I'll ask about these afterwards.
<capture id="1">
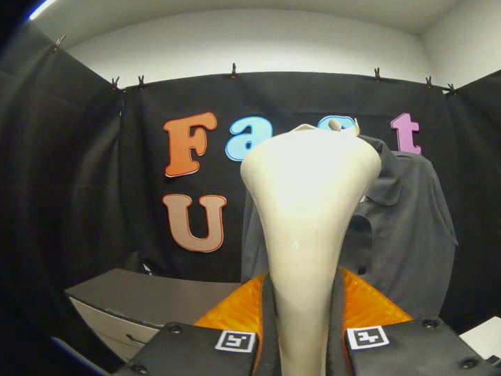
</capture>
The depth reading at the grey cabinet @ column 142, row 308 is 0.466 meters.
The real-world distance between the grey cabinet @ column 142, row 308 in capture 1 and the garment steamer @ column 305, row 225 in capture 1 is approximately 0.602 meters.
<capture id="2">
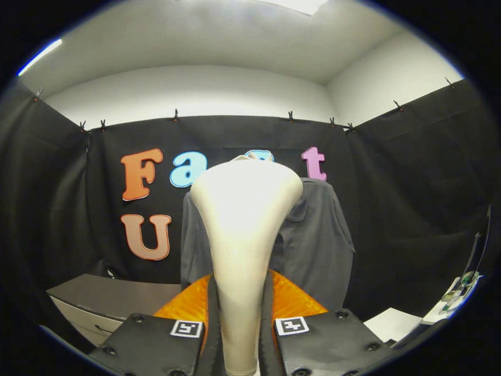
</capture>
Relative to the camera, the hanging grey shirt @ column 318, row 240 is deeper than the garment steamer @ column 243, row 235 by 0.300 meters.
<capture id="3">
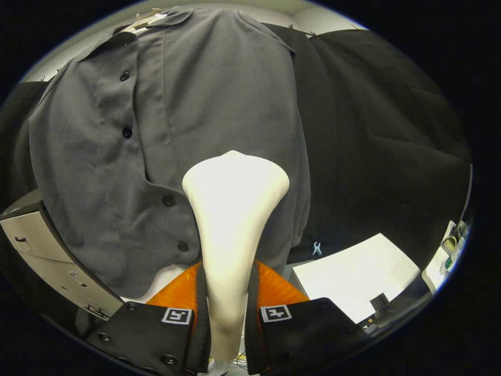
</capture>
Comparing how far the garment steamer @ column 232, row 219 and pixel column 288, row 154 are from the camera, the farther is pixel column 288, row 154.
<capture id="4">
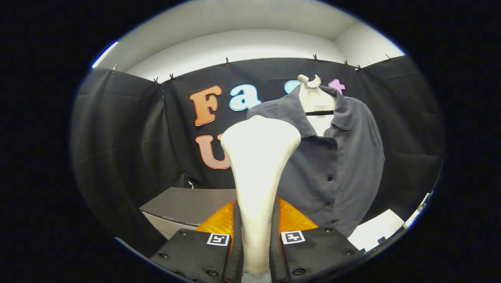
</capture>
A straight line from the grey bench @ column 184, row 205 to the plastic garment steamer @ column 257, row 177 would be 0.551 meters long.
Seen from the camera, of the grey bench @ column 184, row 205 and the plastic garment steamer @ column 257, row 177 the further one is the grey bench.
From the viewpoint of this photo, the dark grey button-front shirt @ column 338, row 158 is 0.285 meters away.
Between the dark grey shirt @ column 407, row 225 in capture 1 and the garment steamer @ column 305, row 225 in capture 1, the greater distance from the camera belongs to the dark grey shirt.
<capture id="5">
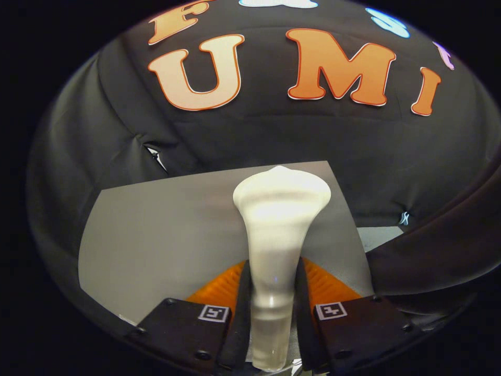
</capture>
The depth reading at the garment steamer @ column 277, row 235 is 0.145 meters.
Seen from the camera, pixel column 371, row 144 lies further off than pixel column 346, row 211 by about 0.360 meters.
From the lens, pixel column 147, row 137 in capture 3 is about 0.165 meters away.
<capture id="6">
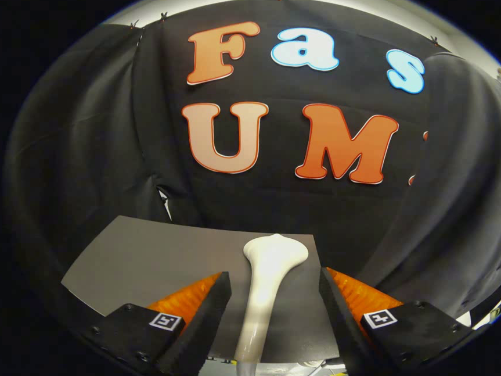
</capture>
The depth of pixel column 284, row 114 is 0.644 meters.
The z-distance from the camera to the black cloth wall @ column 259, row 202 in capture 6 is 0.852 meters.
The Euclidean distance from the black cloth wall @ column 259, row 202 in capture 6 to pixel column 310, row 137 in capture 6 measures 0.399 meters.
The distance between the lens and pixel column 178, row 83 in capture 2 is 1.494 meters.
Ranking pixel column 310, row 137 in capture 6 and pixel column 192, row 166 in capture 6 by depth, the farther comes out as pixel column 192, row 166 in capture 6.
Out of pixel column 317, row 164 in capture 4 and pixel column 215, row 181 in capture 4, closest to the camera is pixel column 317, row 164 in capture 4.
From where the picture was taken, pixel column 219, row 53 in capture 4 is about 1.040 meters away.
